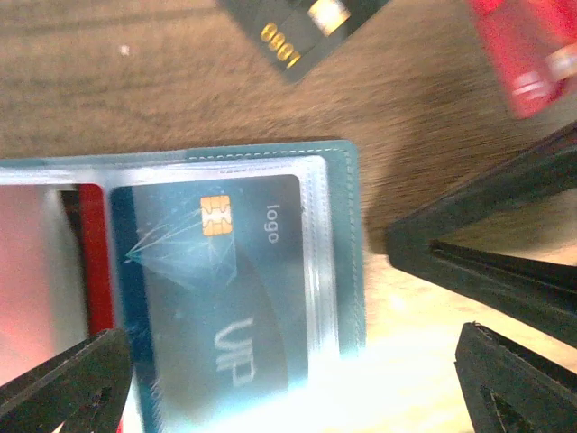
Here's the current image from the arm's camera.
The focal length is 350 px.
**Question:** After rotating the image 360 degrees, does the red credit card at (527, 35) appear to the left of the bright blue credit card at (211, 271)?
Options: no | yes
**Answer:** no

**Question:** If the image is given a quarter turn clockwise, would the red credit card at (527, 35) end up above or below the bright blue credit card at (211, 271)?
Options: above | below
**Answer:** below

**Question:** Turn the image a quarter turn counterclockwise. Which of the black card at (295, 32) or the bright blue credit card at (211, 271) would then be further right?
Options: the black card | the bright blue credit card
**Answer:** the bright blue credit card

